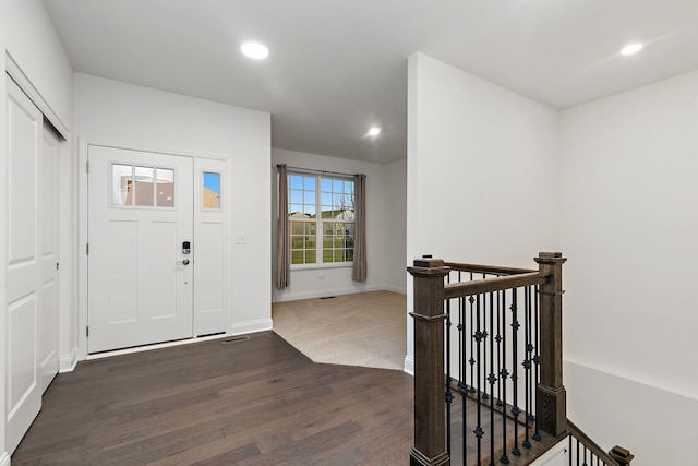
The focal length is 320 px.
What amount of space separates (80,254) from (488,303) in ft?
12.5

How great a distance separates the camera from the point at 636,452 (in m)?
3.30

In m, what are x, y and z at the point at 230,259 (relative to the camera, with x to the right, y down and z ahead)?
(-1.35, 0.30, 3.67)

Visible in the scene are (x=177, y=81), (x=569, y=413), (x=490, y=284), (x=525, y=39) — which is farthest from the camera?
(x=569, y=413)

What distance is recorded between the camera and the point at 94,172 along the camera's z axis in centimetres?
303

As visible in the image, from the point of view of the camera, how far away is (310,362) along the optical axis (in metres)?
2.92

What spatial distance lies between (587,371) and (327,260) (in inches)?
166

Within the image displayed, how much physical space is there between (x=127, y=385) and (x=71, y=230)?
1435mm

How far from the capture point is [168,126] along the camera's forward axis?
11.0ft

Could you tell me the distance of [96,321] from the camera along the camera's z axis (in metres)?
3.03

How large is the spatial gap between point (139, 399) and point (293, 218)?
13.0ft

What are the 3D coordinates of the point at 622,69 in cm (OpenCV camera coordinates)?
(256, -153, 302)

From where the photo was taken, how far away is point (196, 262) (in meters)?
3.50

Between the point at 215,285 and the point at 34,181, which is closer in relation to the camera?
the point at 34,181

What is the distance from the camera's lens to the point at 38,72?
203 centimetres

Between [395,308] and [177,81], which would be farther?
[395,308]

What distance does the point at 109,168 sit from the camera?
3.10 meters

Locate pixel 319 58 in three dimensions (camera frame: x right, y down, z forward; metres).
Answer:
(-0.26, -1.51, 2.78)

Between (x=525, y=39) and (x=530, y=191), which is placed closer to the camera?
(x=525, y=39)

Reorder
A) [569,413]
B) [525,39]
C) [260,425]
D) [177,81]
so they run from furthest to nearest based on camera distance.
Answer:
[569,413] > [177,81] > [525,39] > [260,425]

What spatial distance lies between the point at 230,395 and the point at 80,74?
316 cm

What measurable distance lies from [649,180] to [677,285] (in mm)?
1082

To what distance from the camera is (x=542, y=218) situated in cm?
382
